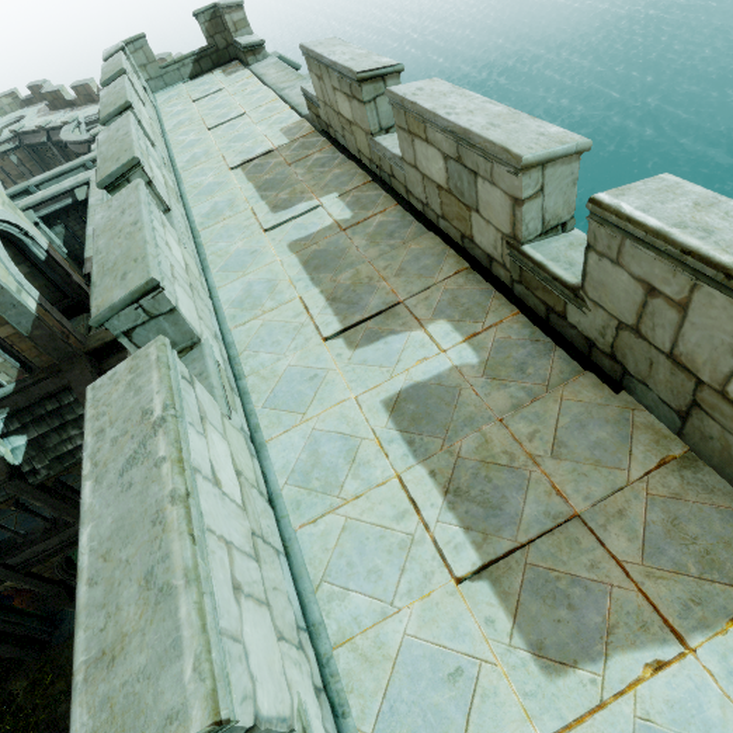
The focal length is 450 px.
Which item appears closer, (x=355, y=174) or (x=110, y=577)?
(x=110, y=577)

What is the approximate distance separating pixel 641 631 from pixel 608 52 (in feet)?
312

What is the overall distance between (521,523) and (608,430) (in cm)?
96

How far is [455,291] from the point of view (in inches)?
181

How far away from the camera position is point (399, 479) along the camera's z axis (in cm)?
344

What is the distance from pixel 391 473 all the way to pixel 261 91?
10.6 metres

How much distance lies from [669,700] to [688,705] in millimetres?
84

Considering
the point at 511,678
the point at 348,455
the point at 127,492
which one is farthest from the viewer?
the point at 348,455

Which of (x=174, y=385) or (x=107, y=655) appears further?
(x=174, y=385)

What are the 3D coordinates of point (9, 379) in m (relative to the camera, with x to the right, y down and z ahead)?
(-9.95, 0.36, 12.51)

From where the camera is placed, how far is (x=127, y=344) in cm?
384

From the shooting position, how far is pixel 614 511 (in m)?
2.93

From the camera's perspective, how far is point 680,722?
225 cm

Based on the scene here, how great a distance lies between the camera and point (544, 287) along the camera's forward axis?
376 cm

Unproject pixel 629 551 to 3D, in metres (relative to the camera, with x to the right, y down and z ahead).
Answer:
(1.61, 1.13, 2.77)

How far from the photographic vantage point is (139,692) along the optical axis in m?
1.70

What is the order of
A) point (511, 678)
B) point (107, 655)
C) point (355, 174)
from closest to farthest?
point (107, 655), point (511, 678), point (355, 174)

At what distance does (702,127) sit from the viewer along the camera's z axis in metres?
49.6

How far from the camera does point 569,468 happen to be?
3.16m

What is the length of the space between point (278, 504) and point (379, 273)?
2.78m

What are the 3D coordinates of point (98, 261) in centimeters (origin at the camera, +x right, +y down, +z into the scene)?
(-248, -97, 415)

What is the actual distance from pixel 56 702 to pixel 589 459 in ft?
76.5

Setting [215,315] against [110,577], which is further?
[215,315]
